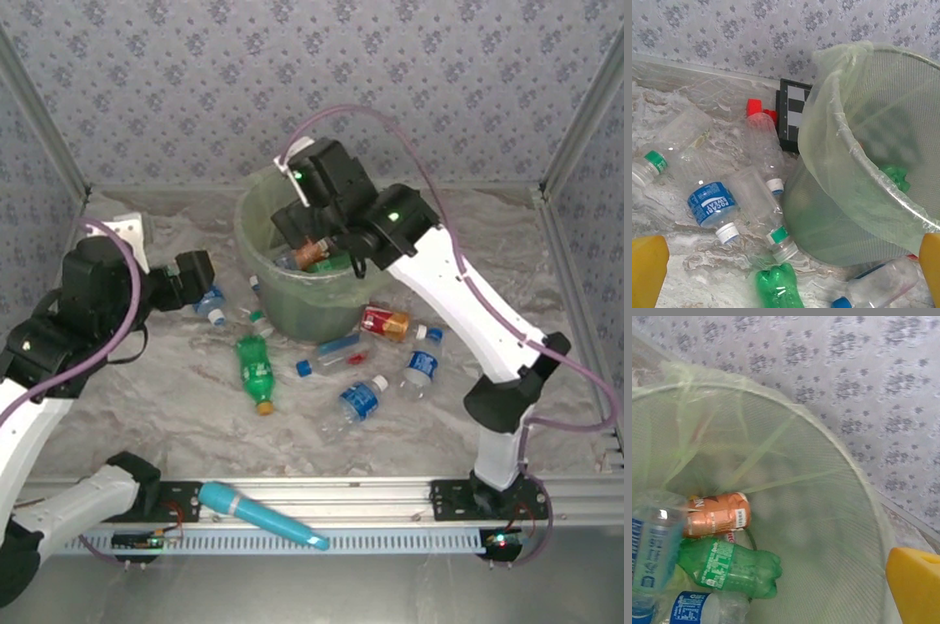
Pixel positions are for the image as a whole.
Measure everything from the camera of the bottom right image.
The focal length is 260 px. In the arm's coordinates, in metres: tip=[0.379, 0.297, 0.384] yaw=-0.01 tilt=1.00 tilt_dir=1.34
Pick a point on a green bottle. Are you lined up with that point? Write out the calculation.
Green bottle: pixel (731, 567)
Going straight down, the gripper lands at: (687, 599)
Offset right in the picture ~ 0.047 m
Offset up in the picture ~ 0.034 m
Picture right, in the arm's axes = (cos(yaw), sin(yaw)) = (cos(-0.01), sin(-0.01)) = (1.000, -0.010)
Picture up, in the arm's axes = (-sin(yaw), cos(yaw)) = (0.010, 1.000)
Move = offset right * picture right + offset up * picture up = 0.047 * (1.000, -0.010) + 0.034 * (0.010, 1.000) = (0.047, 0.034) m
Goal = tip + move = (0.379, 0.297) + (0.047, 0.034) = (0.426, 0.331) m
Length of the move = sqrt(0.047**2 + 0.034**2) = 0.058 m
Lined up (within 0.02 m)? 0.058 >= 0.02, so no
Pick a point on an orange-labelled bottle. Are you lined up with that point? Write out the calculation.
Orange-labelled bottle: pixel (716, 514)
Going straight down, the gripper lands at: (687, 599)
Offset right in the picture ~ 0.024 m
Offset up in the picture ~ 0.102 m
Picture right, in the arm's axes = (cos(yaw), sin(yaw)) = (cos(-0.01), sin(-0.01)) = (1.000, -0.010)
Picture up, in the arm's axes = (-sin(yaw), cos(yaw)) = (0.010, 1.000)
Move = offset right * picture right + offset up * picture up = 0.024 * (1.000, -0.010) + 0.102 * (0.010, 1.000) = (0.025, 0.102) m
Goal = tip + move = (0.379, 0.297) + (0.025, 0.102) = (0.404, 0.399) m
Length of the move = sqrt(0.025**2 + 0.102**2) = 0.105 m
Lined up (within 0.02 m)? 0.105 >= 0.02, so no
